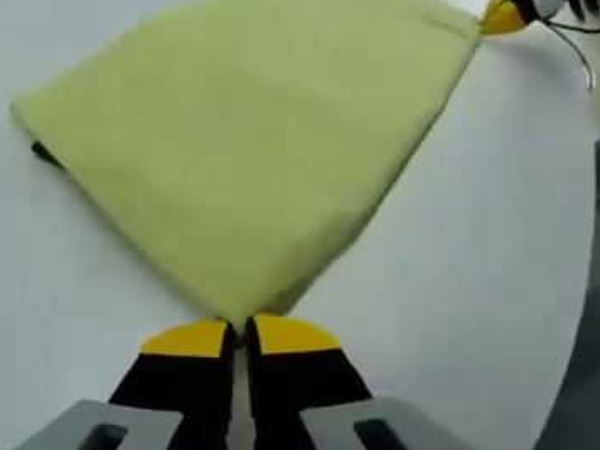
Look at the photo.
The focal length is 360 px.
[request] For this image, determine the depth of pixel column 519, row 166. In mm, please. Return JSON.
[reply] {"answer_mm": 205}
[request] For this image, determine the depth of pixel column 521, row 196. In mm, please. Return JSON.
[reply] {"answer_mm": 191}
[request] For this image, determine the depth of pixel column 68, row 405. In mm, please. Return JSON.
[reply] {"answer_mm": 108}
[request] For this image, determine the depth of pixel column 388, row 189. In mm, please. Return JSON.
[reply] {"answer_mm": 181}
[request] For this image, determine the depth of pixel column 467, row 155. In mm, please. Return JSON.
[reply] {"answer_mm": 202}
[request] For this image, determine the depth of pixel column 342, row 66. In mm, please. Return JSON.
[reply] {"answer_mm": 227}
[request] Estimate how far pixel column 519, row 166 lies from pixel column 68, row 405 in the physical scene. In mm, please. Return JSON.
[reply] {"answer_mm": 275}
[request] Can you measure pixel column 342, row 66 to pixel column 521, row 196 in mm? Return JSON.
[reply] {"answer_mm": 147}
